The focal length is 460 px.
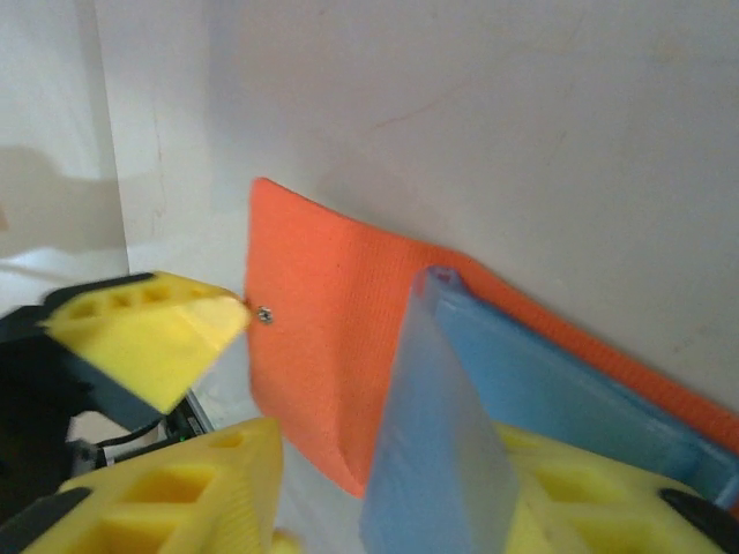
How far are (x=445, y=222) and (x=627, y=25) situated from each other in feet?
0.18

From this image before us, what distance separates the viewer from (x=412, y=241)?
12.2 cm

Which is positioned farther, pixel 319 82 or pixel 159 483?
pixel 319 82

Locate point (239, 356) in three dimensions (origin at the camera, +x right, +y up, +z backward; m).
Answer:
(-0.078, -0.048, -0.276)

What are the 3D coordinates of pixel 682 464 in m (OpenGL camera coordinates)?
(0.053, -0.031, -0.075)

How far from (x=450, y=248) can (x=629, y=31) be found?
58mm

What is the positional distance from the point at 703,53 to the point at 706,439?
0.06m

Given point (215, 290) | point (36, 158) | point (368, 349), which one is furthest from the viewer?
point (36, 158)

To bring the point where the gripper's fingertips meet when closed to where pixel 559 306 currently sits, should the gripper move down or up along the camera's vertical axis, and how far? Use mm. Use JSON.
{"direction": "up", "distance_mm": 27}

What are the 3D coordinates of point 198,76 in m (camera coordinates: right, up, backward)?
(-0.092, 0.109, -0.245)

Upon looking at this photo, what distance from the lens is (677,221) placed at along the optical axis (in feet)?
0.24

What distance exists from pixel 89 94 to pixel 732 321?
1.986 ft

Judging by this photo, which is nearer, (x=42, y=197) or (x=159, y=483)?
(x=159, y=483)

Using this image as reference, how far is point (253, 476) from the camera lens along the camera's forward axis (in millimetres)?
75

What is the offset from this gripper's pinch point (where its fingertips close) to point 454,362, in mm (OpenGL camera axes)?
(19, 13, -13)

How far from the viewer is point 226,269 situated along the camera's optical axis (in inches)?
10.30

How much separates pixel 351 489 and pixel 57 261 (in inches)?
21.36

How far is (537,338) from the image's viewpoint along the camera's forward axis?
0.10 metres

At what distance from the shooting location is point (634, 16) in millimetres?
74

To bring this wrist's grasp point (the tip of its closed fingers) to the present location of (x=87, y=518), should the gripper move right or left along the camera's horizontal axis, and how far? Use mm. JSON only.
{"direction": "left", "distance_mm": 37}

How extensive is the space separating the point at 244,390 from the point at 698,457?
0.817ft

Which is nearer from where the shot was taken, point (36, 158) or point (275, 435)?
point (275, 435)

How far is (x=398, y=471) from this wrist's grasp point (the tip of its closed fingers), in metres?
0.04

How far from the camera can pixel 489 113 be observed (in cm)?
10.0

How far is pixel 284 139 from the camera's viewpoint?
0.18m

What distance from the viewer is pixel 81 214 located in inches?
21.32

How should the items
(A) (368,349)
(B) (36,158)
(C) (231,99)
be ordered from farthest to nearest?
1. (B) (36,158)
2. (C) (231,99)
3. (A) (368,349)
